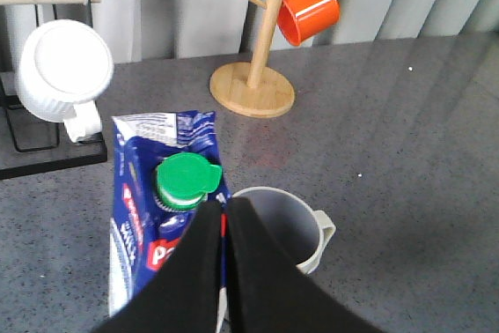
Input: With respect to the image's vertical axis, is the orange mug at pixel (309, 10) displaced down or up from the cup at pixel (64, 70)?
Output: up
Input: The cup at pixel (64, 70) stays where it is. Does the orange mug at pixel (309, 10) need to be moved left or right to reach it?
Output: left
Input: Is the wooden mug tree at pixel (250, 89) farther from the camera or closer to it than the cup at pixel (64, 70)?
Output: farther
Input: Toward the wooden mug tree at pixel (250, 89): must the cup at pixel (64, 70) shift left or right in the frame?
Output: right
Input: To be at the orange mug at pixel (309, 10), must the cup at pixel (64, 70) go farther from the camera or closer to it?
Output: farther
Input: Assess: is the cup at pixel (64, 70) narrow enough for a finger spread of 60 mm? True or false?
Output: false
